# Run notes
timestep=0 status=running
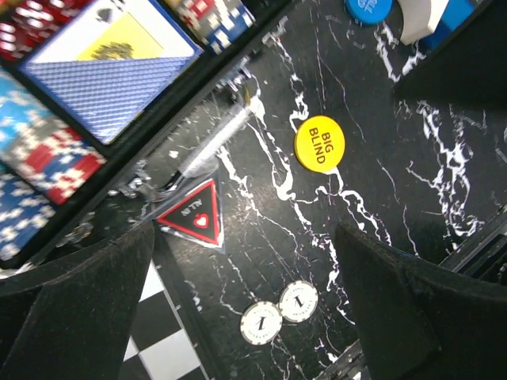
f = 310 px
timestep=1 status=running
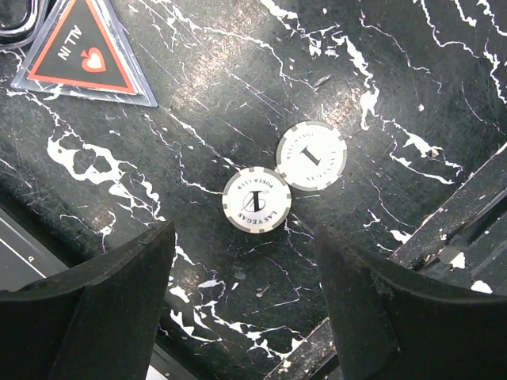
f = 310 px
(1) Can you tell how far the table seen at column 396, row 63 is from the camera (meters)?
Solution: 0.165
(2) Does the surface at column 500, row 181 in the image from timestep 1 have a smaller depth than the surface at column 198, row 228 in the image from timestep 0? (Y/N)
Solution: Y
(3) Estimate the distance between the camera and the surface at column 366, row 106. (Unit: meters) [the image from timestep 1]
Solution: 0.170
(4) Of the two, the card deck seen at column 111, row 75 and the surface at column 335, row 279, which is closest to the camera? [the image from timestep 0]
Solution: card deck seen at column 111, row 75
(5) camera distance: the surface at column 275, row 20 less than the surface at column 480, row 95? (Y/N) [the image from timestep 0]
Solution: N
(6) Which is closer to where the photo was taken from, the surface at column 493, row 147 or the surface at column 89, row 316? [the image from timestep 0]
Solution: surface at column 89, row 316
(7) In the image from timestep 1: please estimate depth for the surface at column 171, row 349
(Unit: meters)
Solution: 0.197
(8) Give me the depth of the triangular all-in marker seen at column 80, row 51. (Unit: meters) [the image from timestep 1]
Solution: 0.152
